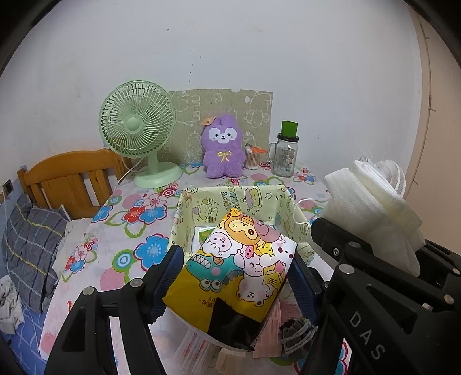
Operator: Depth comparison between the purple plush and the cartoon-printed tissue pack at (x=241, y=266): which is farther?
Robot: Of the purple plush and the cartoon-printed tissue pack at (x=241, y=266), the more remote from the camera is the purple plush.
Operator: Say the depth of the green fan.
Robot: Along the camera's viewing axis, the green fan is 349 mm out.
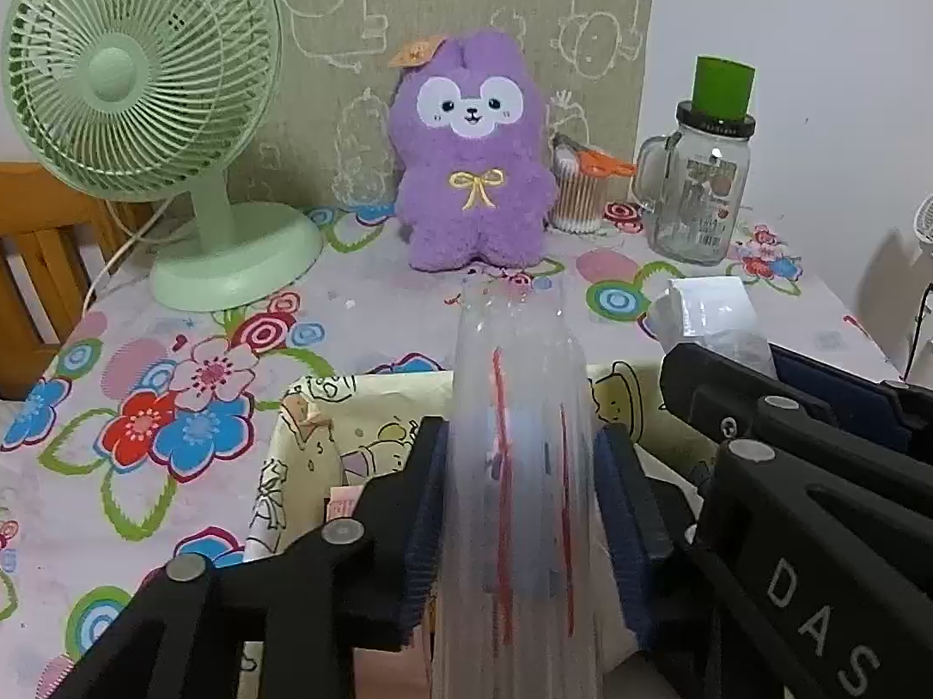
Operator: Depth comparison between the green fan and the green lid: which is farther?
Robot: Of the green fan and the green lid, the more remote from the camera is the green lid.
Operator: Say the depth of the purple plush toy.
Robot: Along the camera's viewing axis, the purple plush toy is 419 mm out.
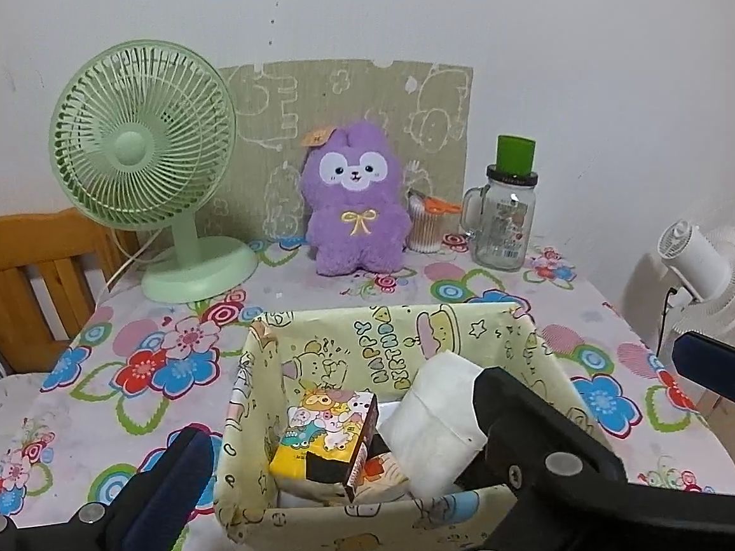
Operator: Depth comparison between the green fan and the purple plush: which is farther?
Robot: Of the green fan and the purple plush, the more remote from the camera is the purple plush.
